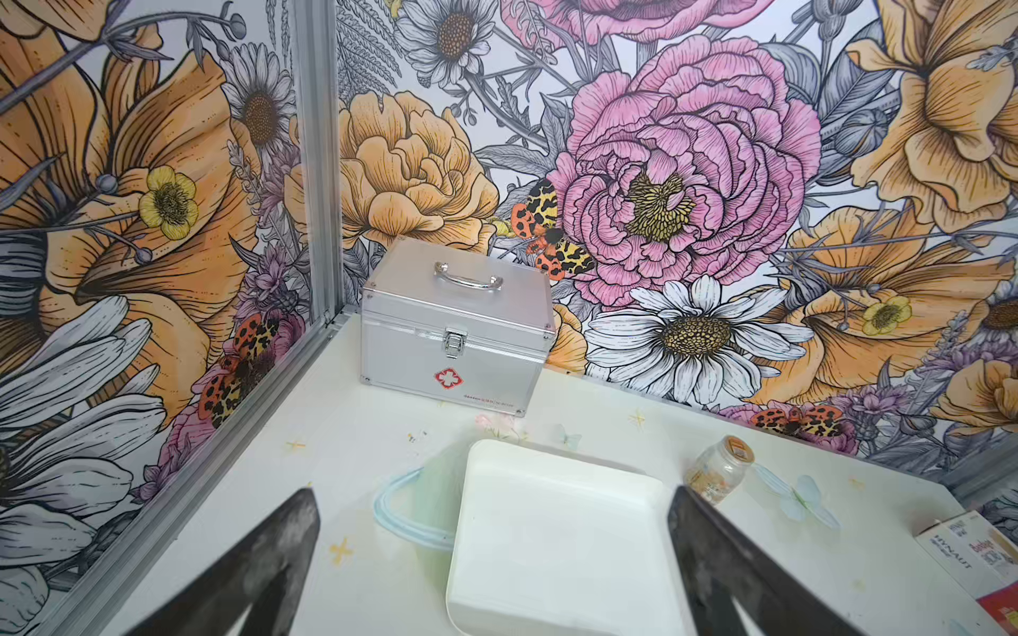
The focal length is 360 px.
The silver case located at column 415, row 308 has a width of 0.249 metres.
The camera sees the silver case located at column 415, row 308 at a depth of 0.454 metres.
